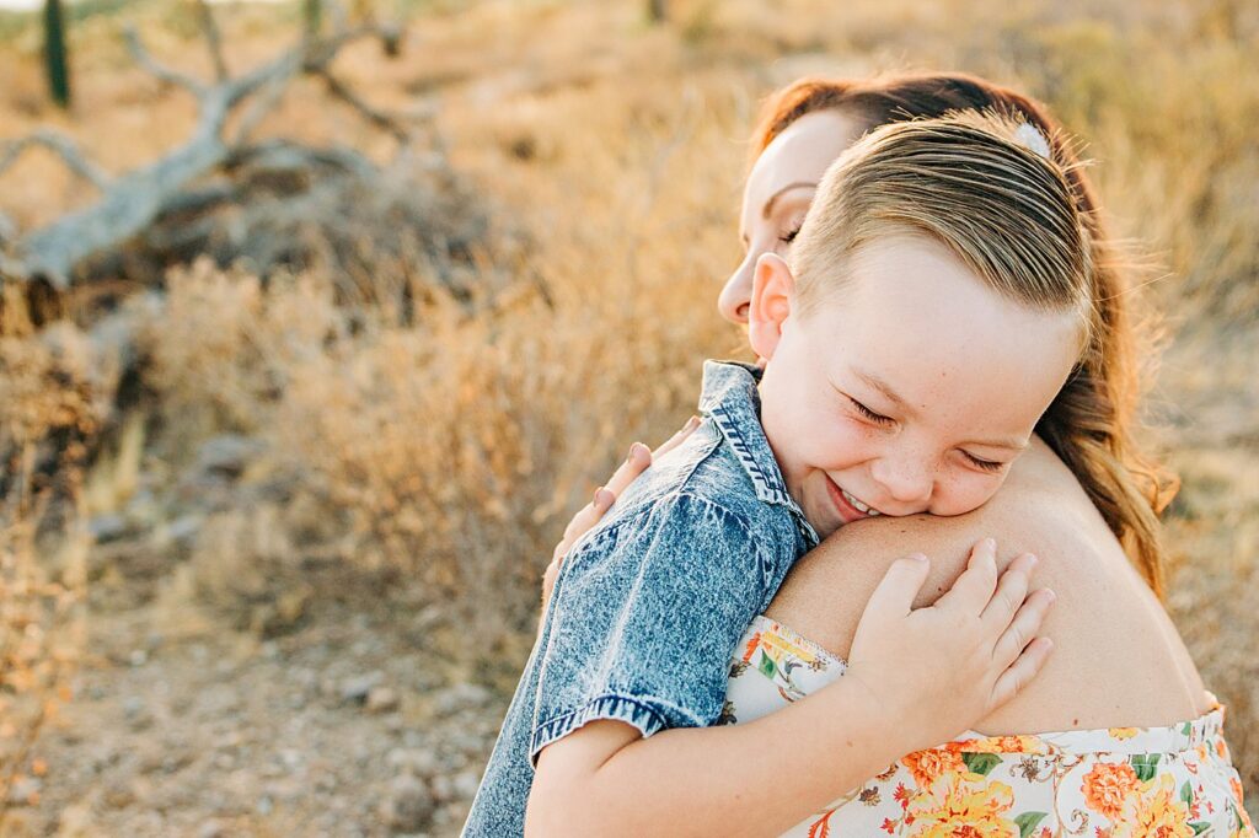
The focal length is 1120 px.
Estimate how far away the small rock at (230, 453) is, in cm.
501.6
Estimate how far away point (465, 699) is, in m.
3.488
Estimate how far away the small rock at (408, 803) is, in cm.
303.3
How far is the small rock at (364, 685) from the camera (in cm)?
356.2
